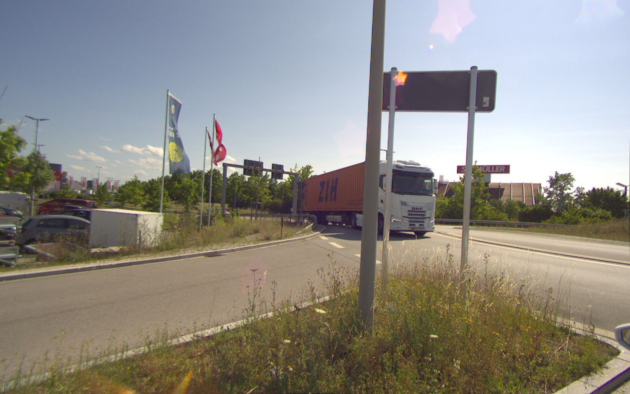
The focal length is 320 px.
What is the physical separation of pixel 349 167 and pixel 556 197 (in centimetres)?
4763

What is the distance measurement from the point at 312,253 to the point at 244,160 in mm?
37044

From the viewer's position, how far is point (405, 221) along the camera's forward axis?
1605 centimetres

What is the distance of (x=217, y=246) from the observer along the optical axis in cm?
945

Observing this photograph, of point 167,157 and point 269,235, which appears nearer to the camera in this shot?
point 269,235

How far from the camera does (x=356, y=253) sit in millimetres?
9026

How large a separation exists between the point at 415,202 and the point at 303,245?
25.9 ft

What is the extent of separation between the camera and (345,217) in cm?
2291

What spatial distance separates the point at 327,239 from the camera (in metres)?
12.5

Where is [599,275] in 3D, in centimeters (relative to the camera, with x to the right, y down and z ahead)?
(605, 157, 692)

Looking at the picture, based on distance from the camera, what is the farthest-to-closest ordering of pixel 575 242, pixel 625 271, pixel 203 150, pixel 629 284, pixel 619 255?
pixel 203 150
pixel 575 242
pixel 619 255
pixel 625 271
pixel 629 284

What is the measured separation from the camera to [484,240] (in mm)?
13708

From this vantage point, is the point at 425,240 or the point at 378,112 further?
the point at 425,240

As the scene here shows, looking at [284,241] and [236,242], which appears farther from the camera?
[284,241]

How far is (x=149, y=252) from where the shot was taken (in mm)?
8774

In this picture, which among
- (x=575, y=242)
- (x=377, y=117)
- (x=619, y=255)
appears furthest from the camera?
(x=575, y=242)

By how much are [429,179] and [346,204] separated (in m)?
6.14

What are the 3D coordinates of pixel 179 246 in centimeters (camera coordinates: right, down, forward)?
(-446, 145, 1046)

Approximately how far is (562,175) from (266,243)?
6015cm

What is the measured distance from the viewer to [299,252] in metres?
9.05

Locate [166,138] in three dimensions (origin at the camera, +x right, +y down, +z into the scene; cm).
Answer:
(-791, -309, 1691)

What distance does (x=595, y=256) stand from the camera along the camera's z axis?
32.1 feet

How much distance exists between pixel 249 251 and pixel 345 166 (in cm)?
1333
